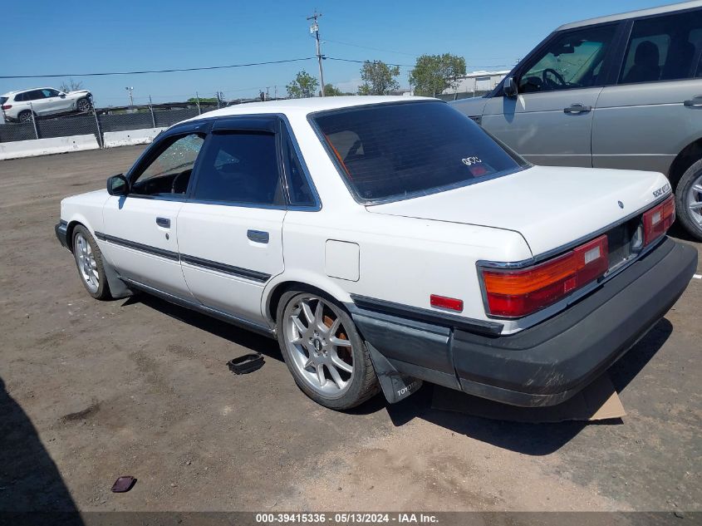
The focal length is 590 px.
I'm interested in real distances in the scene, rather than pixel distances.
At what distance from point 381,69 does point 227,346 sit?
71807mm

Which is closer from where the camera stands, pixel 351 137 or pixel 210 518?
pixel 210 518

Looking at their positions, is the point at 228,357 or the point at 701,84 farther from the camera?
the point at 701,84

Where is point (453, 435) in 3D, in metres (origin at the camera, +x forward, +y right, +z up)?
(2.94, 0.51, -0.87)

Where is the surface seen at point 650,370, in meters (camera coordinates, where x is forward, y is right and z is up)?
(3.37, 1.72, -0.62)

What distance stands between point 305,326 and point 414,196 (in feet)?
3.15

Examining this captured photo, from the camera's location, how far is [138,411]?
3.42 m

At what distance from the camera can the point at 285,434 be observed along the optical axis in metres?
3.06

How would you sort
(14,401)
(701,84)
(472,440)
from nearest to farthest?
(472,440) < (14,401) < (701,84)

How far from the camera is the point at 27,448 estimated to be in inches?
123

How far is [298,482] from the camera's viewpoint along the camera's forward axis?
8.77ft

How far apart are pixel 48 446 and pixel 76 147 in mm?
22953

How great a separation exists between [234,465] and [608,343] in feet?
5.94

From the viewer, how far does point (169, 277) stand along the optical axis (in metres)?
4.09

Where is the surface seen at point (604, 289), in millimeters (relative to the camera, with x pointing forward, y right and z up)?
(2723, 1179, -124)

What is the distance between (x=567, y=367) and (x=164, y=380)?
8.37 feet

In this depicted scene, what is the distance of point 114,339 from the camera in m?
4.51

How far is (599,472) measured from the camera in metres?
2.56

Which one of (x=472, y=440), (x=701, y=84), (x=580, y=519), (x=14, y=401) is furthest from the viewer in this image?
(x=701, y=84)

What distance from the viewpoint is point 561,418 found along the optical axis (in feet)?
9.55

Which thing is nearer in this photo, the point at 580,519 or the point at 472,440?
the point at 580,519

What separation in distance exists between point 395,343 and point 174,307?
3048mm

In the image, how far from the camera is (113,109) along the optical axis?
26.9 meters
